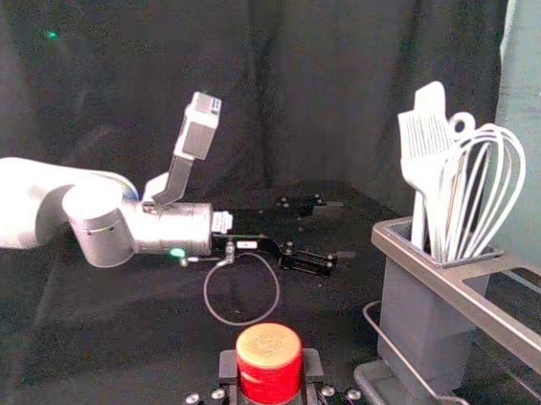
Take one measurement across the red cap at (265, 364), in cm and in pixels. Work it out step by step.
Physical size: about 2.8 cm
Endpoints: (237, 364), (302, 364)
Apparent size = 302 - 237 = 65 px
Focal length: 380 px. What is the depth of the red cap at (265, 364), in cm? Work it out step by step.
Distance = focal length * physical size / apparent size = 380 * 2.8 / 65 = 16.4 cm
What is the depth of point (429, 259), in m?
0.237
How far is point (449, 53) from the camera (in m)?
0.751
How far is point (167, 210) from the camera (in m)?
0.393
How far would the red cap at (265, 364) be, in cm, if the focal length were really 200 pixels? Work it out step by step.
Distance = focal length * physical size / apparent size = 200 * 2.8 / 65 = 8.6 cm
